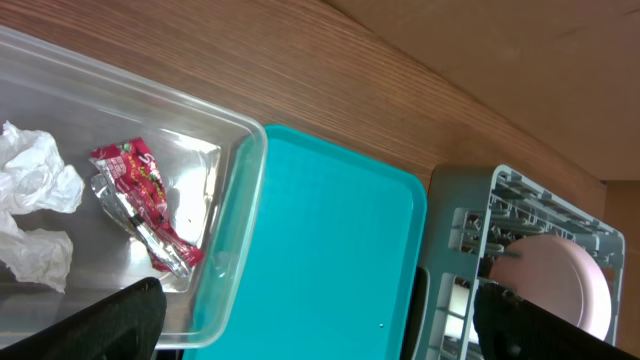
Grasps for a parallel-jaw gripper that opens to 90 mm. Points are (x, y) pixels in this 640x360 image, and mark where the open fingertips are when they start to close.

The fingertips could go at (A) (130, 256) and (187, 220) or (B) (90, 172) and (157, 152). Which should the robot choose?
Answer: A

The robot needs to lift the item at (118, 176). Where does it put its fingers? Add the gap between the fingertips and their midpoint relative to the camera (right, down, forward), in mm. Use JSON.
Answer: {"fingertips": [[106, 232], [181, 198]], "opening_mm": 70, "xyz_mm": [-167, 33, 309]}

